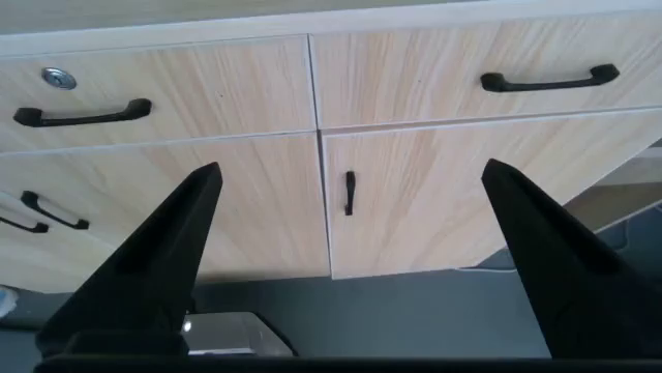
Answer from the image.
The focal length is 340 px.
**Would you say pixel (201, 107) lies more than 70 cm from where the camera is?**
no

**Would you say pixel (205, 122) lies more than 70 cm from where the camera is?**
no

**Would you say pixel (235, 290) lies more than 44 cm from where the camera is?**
yes

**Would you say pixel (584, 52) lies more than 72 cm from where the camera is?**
no

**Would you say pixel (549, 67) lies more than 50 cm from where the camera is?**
no

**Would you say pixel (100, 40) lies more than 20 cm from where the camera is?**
yes

